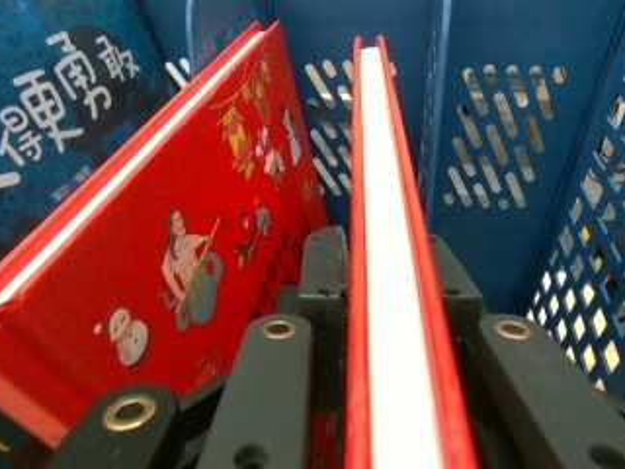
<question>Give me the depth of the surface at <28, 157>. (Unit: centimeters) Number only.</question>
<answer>15.9</answer>
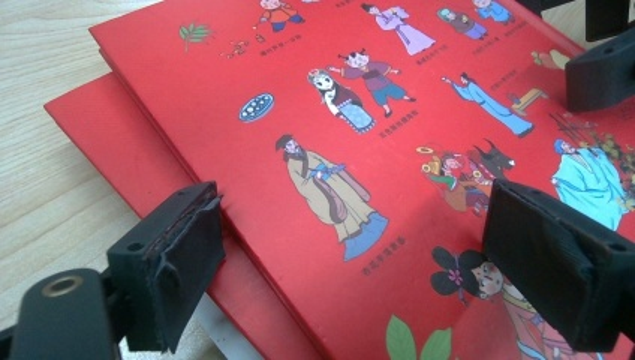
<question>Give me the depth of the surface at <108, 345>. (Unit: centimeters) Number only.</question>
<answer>4.4</answer>
